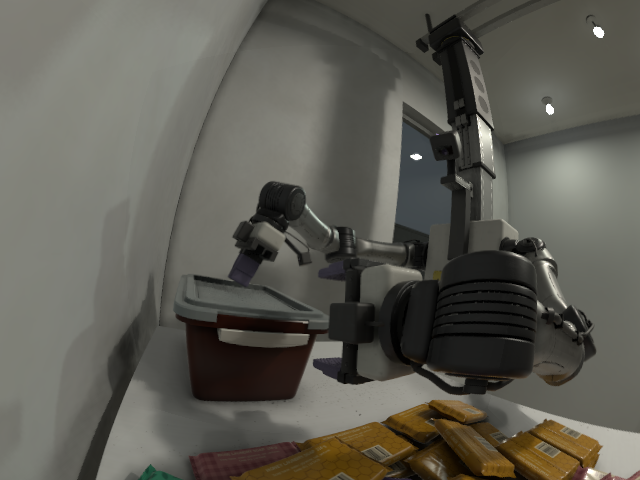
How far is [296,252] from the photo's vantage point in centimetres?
49.2

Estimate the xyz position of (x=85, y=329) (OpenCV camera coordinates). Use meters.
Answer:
(-0.254, 0.097, 0.170)

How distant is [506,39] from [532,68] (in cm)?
34.6

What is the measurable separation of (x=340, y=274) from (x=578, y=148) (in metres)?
2.697

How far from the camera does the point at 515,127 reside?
1723mm

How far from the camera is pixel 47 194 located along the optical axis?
0.093m

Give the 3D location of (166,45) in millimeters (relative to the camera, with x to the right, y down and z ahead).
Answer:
(-191, -243, 199)

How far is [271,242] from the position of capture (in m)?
0.427

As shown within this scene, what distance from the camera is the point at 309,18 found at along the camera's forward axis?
1.024 metres

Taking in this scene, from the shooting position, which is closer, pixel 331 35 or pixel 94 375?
pixel 94 375

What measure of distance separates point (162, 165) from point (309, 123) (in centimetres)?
74.3

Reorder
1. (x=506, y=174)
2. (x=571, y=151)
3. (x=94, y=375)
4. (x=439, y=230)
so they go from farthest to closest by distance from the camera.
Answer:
(x=506, y=174) → (x=571, y=151) → (x=439, y=230) → (x=94, y=375)

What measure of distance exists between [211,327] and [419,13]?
183.7cm

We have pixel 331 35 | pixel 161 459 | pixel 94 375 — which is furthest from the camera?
pixel 331 35

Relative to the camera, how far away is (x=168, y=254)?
2.466ft

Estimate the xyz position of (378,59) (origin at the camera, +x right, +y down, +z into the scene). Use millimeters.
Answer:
(365, -1127, 1234)

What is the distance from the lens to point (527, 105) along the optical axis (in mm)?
1383

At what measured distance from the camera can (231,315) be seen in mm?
260

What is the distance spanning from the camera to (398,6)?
985 millimetres

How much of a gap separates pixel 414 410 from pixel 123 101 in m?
0.524

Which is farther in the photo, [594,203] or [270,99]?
[594,203]

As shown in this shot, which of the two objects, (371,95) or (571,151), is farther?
(571,151)

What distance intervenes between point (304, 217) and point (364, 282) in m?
0.351
